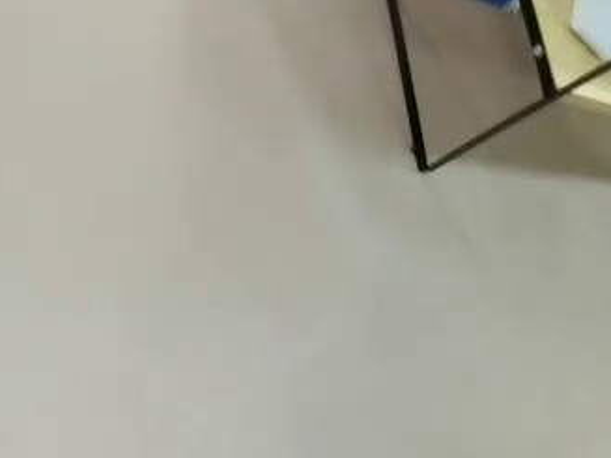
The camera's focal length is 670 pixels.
Need depth of point column 341, row 8 from the camera. Answer in meters. Answer: 0.601 metres
How far off is point column 70, row 113 from whoever took this picture? Answer in meters. Answer: 0.441 metres
What's the range from the camera to point column 118, row 141? Answer in meters. Answer: 0.454 metres
Please report the distance between the lens and point column 184, row 318. Answer in meters. Answer: 0.438 metres
Estimate the camera's range to point column 172, row 363. Answer in meters. Answer: 0.424 metres
Let me know the depth of point column 129, row 210. Answer in meters. Answer: 0.443 metres
i need the depth for point column 86, row 27
Answer in meters. Answer: 0.467 metres
